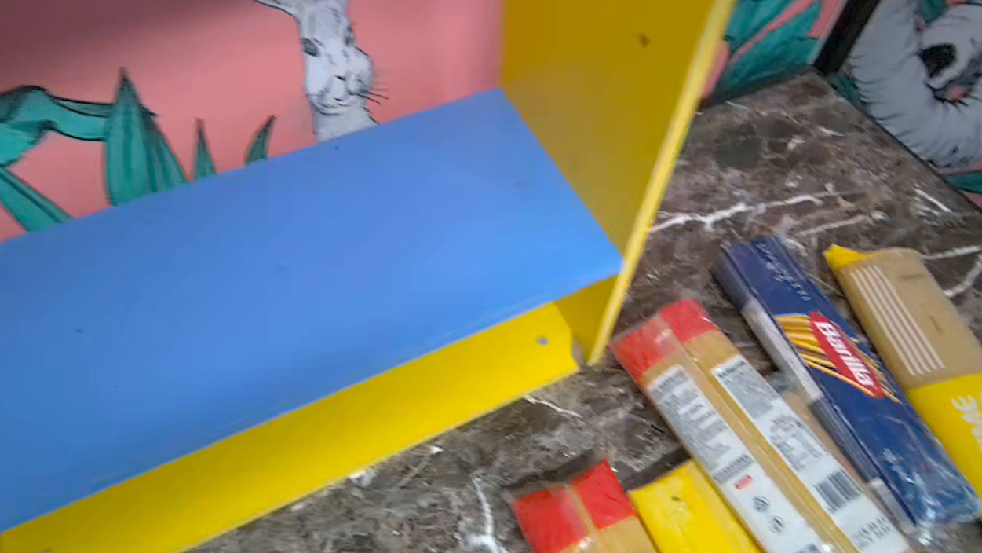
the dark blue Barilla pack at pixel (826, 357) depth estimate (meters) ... 0.444
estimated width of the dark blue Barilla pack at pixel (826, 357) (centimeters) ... 7.3
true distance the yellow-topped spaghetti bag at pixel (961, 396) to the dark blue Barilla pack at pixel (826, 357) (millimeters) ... 118
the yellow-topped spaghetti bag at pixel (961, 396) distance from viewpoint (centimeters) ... 44.3
